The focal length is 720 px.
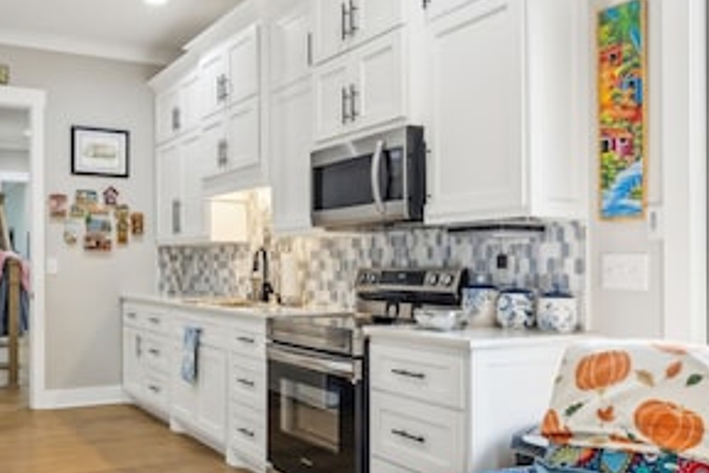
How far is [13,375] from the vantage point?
6025 mm

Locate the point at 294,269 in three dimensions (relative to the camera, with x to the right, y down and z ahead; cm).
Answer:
(-41, 21, 457)

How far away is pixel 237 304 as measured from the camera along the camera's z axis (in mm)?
4523

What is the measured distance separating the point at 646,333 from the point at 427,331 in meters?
0.71

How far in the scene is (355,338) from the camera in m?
2.93

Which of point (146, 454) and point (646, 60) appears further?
point (146, 454)

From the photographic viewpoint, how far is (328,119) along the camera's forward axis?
3.60 m

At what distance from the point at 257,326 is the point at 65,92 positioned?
113 inches

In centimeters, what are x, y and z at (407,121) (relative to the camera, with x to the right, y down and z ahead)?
(19, -47, 313)

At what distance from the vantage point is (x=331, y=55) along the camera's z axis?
357 cm

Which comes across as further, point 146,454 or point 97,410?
point 97,410

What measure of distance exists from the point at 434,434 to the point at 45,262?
3.61 meters

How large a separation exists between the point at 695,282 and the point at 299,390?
157 cm

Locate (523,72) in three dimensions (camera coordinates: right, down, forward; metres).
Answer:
(0.56, -0.57, 2.74)

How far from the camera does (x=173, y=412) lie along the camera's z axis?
454 cm

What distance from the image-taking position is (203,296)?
17.6ft

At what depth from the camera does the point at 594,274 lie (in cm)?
283

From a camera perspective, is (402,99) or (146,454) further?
(146,454)

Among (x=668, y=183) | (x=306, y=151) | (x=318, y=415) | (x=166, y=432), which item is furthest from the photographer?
(x=166, y=432)

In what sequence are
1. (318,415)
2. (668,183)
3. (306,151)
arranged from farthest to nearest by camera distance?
(306,151) > (318,415) > (668,183)

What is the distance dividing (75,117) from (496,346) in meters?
4.01

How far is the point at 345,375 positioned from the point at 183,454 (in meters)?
1.58

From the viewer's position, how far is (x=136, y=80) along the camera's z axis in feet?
18.6
